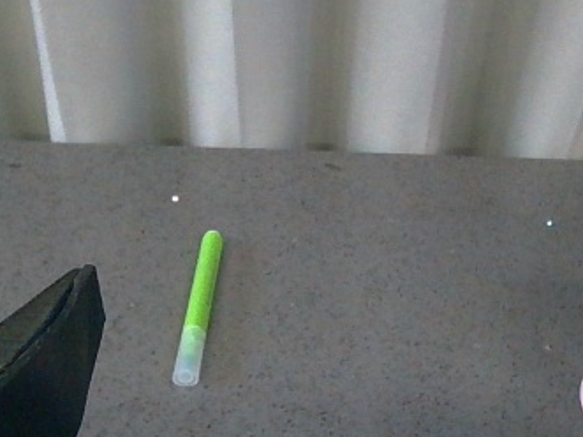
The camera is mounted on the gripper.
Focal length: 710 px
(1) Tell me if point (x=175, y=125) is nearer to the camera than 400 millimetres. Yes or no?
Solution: no
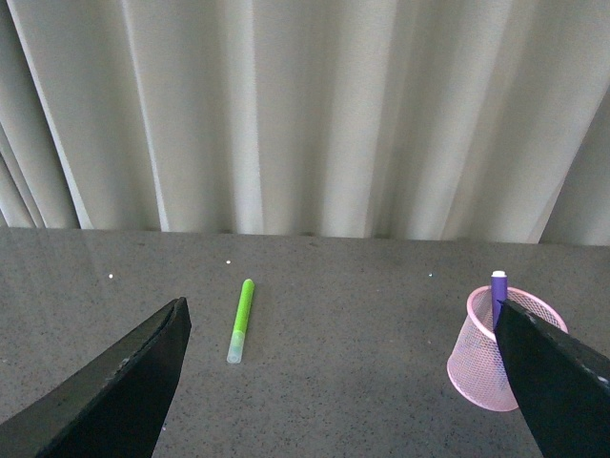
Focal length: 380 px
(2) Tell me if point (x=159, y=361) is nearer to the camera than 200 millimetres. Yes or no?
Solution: yes
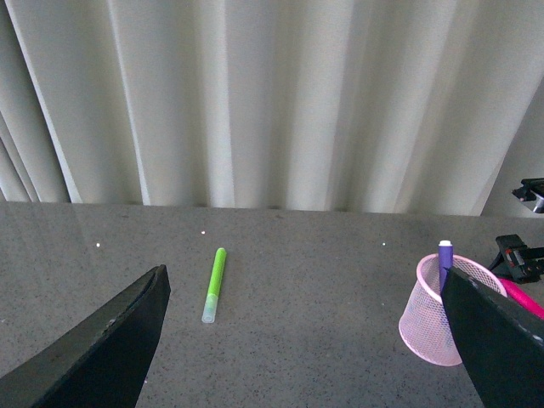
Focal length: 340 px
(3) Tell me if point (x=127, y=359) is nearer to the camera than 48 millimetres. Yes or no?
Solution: no
